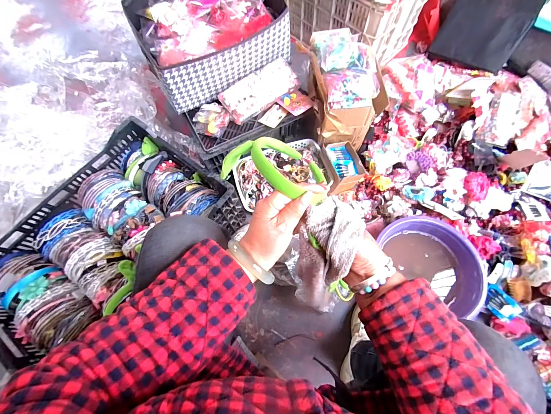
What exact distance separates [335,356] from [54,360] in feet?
2.140

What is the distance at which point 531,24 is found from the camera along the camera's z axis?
0.934 meters

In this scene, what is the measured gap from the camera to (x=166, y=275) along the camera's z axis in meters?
0.295

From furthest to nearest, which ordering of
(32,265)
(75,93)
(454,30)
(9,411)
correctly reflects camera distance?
(454,30) → (75,93) → (32,265) → (9,411)

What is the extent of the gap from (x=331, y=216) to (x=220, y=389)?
8.65 inches

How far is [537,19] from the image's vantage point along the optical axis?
3.097 ft

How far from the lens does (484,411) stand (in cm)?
23.0

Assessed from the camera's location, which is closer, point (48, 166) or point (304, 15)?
point (48, 166)

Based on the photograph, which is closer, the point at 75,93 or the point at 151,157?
the point at 151,157

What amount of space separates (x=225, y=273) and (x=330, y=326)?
56.0 centimetres

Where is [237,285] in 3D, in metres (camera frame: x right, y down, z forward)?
(-0.042, 0.089, 0.286)

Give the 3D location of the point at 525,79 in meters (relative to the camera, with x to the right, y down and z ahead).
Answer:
(1.017, -0.518, 1.038)

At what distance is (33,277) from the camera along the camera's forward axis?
638mm

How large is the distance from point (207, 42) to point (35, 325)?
818 millimetres

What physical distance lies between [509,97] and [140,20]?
126.8cm

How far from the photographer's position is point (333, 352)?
706 mm

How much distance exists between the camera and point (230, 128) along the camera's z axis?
2.576ft

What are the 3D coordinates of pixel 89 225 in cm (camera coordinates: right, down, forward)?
(-52.5, 5.3, 72.0)

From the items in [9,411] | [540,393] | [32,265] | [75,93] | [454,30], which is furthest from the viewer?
[454,30]

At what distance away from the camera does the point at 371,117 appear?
0.735 metres

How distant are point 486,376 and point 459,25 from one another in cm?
128.4

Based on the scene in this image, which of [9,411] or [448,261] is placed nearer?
[9,411]

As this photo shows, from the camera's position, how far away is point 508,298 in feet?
2.332
